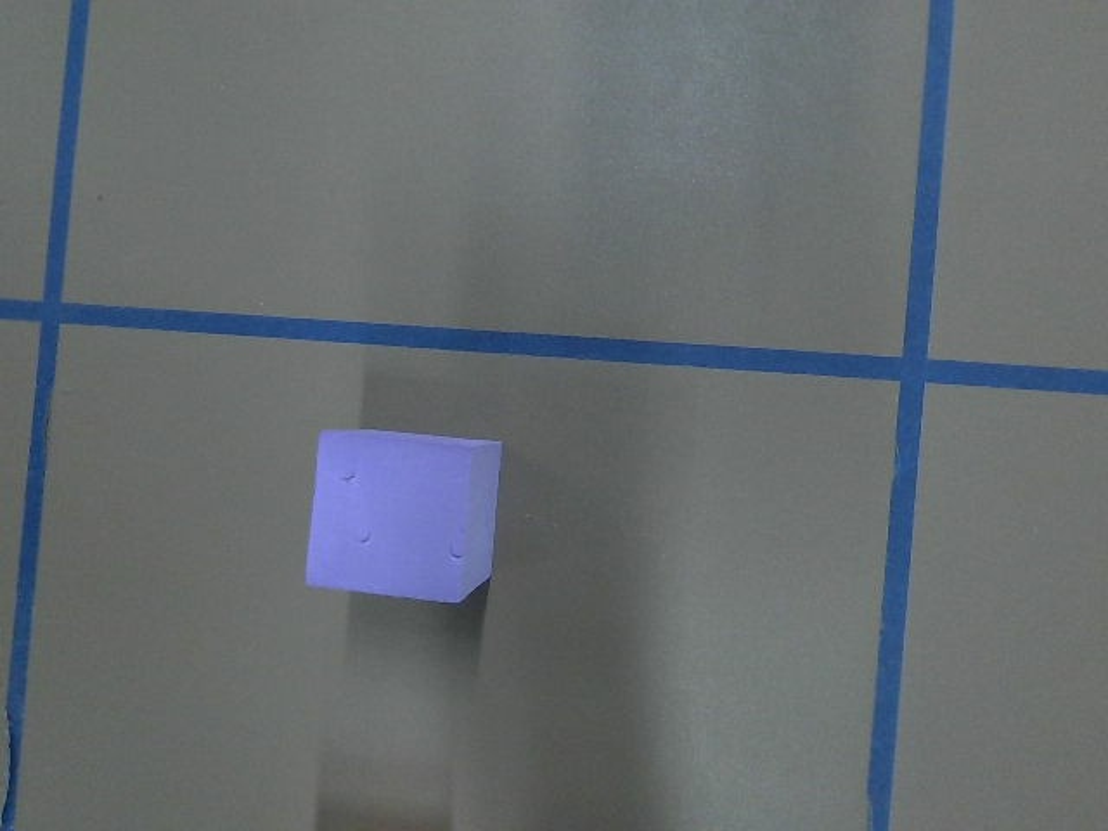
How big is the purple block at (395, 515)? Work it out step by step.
True span ≈ 7.7 cm
Opposite edges: (312, 508), (495, 524)
Apparent span = √((495 − 312)² + (524 − 508)²) = 184 px
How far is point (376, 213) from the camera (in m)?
0.37
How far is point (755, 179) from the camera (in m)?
0.35
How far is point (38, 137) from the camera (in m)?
0.39
